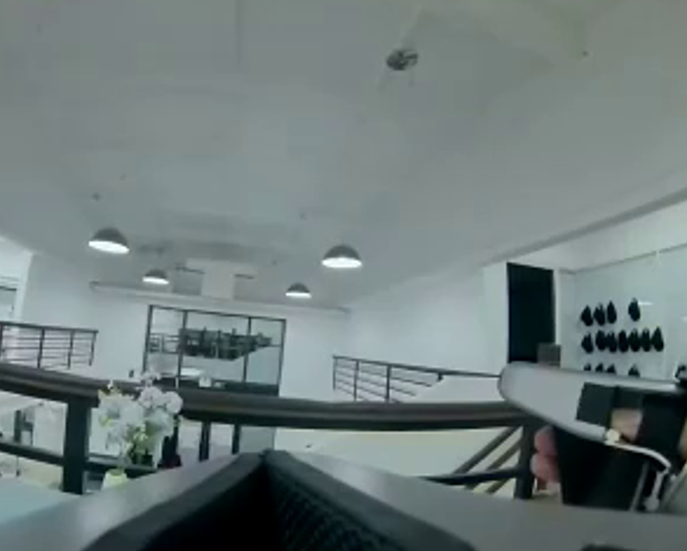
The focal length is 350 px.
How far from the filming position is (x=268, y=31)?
242.7 cm

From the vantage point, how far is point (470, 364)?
4780 mm

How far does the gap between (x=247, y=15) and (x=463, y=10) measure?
1.61 meters

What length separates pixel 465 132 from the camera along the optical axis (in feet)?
11.81

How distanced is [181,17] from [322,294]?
6510 mm

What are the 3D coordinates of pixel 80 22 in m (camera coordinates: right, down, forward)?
(-1.975, -2.087, 1.942)

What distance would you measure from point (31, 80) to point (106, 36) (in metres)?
1.04

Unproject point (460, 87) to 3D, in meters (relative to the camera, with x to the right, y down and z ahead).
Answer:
(1.115, -1.667, 3.035)

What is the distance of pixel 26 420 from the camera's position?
499.8 cm

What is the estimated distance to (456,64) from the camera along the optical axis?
9.153 feet

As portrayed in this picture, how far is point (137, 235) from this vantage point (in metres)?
5.62

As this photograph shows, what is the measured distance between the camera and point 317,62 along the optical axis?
2.77 meters

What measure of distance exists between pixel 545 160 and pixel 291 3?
2.56 metres

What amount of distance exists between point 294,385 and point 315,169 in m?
5.30

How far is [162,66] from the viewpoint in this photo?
2585 millimetres

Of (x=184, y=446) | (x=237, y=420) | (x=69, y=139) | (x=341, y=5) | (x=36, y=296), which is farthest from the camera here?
(x=184, y=446)

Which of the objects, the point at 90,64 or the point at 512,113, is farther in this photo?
the point at 512,113

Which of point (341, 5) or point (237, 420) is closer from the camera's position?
point (237, 420)

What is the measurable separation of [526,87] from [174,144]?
3.67 m

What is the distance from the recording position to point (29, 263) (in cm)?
422.8

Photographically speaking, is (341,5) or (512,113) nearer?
(341,5)

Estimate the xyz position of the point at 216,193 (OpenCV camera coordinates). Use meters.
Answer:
(-1.737, -1.167, 4.645)

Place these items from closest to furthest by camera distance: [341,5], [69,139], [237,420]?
1. [237,420]
2. [341,5]
3. [69,139]
